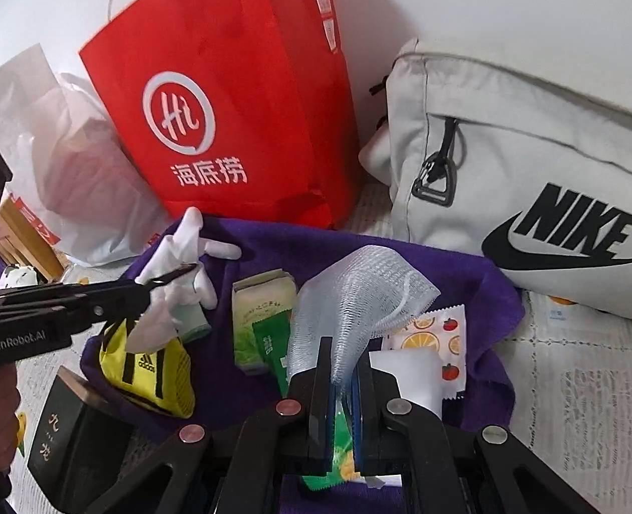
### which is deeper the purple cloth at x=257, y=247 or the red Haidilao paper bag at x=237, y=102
purple cloth

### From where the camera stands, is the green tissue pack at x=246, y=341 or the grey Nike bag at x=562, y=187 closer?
grey Nike bag

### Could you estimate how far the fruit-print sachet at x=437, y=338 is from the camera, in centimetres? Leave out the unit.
18.7

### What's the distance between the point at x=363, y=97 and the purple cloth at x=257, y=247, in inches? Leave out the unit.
7.7

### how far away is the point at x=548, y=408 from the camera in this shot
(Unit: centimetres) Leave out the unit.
14.8

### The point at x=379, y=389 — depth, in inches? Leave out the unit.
3.3

